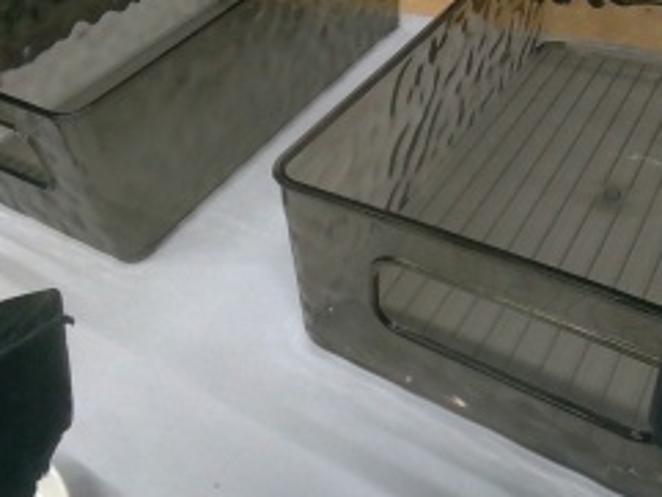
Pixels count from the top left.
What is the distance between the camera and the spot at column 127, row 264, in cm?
26.1 centimeters
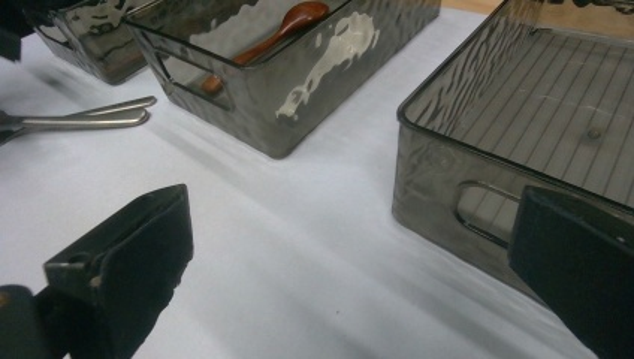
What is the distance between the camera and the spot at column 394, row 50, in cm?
29.6 centimeters
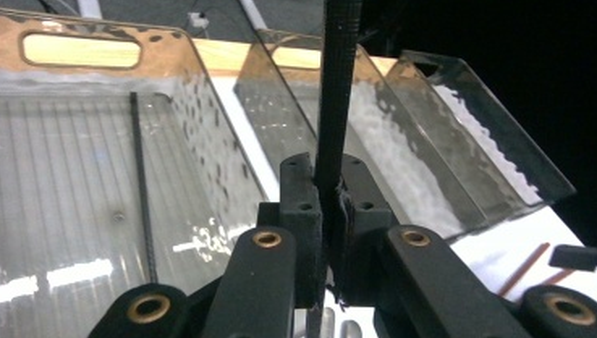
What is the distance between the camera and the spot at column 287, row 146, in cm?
33.0 centimeters
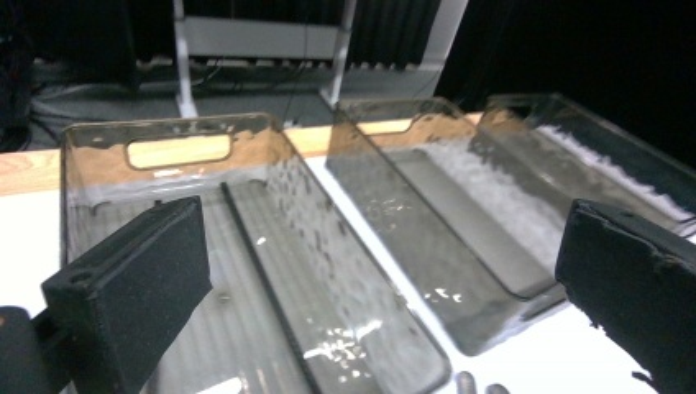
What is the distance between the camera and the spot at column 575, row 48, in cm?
117.5 centimeters
